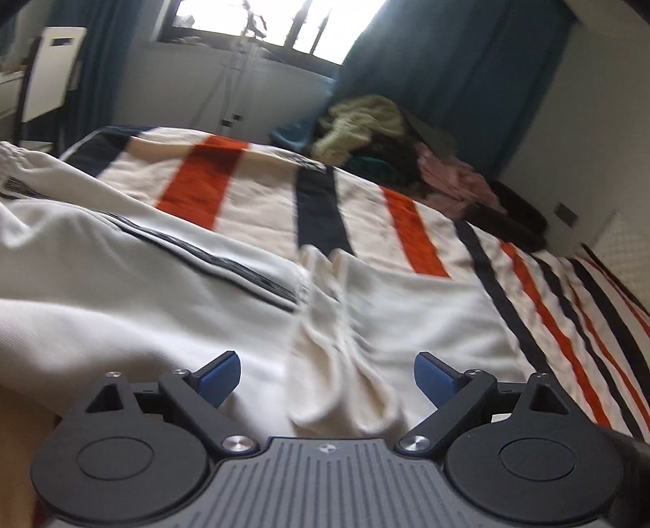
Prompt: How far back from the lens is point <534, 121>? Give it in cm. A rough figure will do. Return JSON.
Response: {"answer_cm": 165}

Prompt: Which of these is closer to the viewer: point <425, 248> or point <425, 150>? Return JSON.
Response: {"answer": "point <425, 248>"}

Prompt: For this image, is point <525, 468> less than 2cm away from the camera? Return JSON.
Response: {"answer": false}

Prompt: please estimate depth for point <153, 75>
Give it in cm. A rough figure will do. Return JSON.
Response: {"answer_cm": 118}

